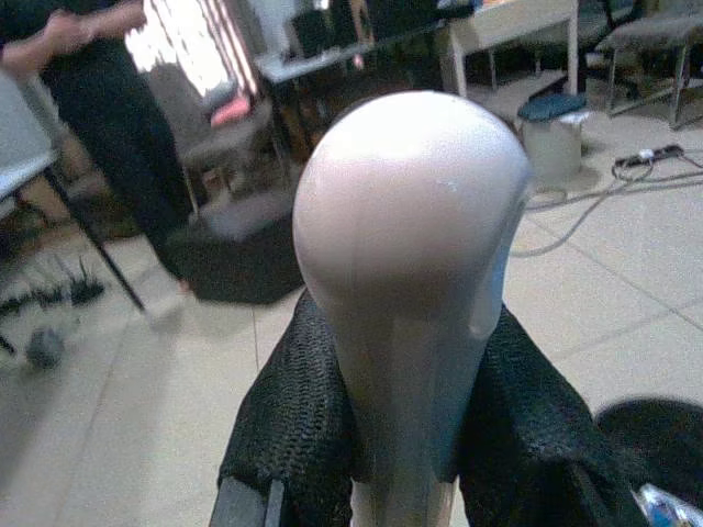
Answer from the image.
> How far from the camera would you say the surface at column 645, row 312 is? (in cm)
102.4 centimetres.
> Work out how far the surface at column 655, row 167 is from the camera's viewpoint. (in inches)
59.5 inches.
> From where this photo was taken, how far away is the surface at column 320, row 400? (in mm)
60 millimetres.
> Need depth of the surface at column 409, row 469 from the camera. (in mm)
71 millimetres.
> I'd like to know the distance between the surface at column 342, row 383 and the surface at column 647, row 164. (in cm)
182.7 centimetres.
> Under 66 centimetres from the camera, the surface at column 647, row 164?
Nope.
